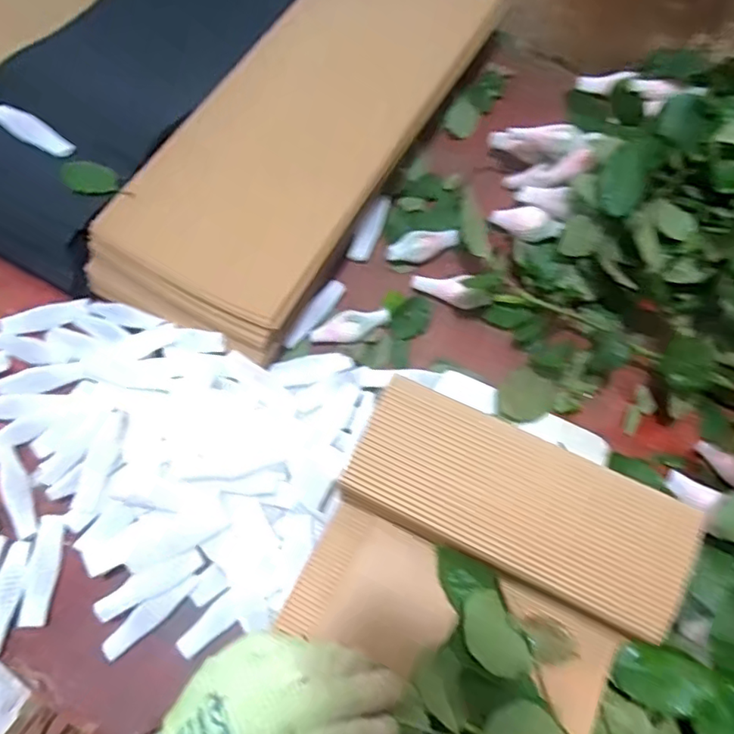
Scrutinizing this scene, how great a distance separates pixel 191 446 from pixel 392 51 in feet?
1.686

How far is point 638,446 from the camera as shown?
1.857 feet

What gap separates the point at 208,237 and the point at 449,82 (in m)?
0.330

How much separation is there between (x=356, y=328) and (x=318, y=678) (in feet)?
1.132

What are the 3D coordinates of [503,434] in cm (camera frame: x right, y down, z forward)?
(9.0, 4.5, 37.5)

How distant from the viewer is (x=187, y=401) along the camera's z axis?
0.526 meters

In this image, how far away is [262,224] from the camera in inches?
25.33

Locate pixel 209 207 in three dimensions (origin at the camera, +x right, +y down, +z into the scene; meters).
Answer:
(-0.166, -0.167, 0.598)

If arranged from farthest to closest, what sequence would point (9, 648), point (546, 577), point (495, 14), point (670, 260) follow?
point (495, 14), point (670, 260), point (9, 648), point (546, 577)

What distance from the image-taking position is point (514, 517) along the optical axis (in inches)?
14.58

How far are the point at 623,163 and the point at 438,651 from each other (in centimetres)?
47.0

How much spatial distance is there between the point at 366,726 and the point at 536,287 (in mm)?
454

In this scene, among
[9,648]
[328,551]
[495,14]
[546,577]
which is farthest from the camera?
[495,14]

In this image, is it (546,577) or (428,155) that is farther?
(428,155)

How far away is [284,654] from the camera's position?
325mm

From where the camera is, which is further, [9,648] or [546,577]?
[9,648]

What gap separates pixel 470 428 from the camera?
37.5cm

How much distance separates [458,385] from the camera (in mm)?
566

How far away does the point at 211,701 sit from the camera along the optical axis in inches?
11.78

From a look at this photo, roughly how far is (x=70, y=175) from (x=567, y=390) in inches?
21.24

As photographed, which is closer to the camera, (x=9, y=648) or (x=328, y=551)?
(x=328, y=551)

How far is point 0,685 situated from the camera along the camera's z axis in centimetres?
112.7

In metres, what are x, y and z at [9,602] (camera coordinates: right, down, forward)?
(-0.305, 0.201, 0.485)
